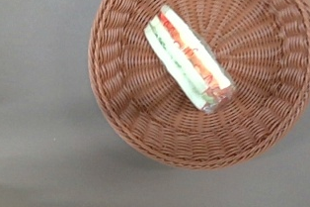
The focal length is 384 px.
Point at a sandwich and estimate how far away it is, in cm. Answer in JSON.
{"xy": [188, 60], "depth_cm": 44.2}
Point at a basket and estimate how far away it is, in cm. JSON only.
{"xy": [135, 110], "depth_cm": 54.2}
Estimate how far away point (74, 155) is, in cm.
58.2
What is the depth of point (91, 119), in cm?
56.6
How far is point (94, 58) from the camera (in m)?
0.488
